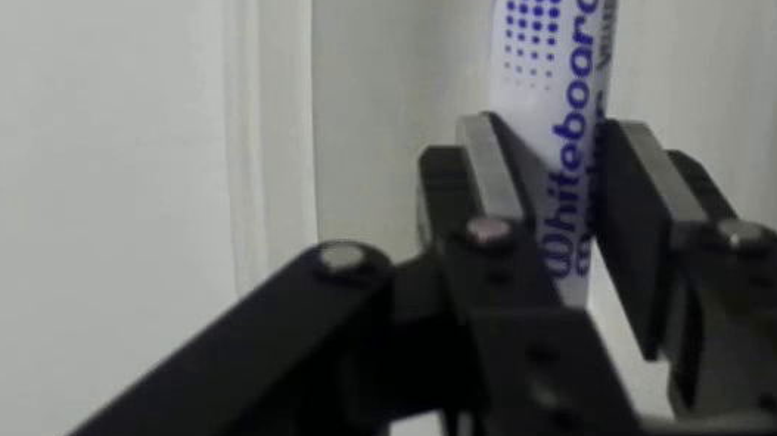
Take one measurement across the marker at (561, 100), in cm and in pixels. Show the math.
Actual span ≈ 1.7 cm
Opposite edges: (490, 95), (602, 104)
Span in the image = √((602 - 490)² + (104 - 95)²) = 112 px
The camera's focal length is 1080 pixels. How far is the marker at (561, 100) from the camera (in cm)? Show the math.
Distance = focal length × actual span / span in the image = 1080 × 1.7 / 112 = 16.4 cm
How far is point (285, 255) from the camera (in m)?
0.300
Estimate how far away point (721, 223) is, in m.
0.135
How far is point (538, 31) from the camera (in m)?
0.163
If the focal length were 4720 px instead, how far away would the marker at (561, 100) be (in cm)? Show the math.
Distance = focal length × actual span / span in the image = 4720 × 1.7 / 112 = 71.6 cm
